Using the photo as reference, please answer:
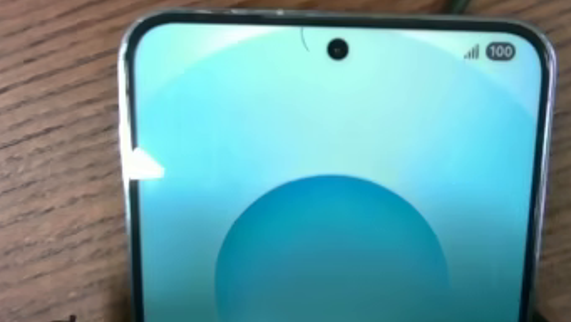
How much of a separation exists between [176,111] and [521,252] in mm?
64

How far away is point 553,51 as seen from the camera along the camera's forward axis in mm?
88

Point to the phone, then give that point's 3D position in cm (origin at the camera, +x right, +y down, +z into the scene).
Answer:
(337, 277), at (0.9, 2.0, 9.4)

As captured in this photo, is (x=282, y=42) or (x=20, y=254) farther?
(x=20, y=254)

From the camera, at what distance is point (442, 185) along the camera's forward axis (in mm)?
90

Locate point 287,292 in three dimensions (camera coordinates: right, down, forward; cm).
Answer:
(0.1, 2.3, 9.5)

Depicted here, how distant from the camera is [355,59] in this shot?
8.9 centimetres

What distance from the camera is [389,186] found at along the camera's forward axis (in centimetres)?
9.1

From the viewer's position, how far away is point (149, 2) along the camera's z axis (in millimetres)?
101

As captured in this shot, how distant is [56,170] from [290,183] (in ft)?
0.151

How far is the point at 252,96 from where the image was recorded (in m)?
0.091

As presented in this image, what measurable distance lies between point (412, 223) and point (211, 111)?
39 mm

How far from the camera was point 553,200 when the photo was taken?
0.101 meters

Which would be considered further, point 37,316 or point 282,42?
point 37,316

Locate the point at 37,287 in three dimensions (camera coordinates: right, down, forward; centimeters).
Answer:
(-4.8, 2.5, 11.1)

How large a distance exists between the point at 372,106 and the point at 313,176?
0.60 inches

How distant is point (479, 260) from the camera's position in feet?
0.301
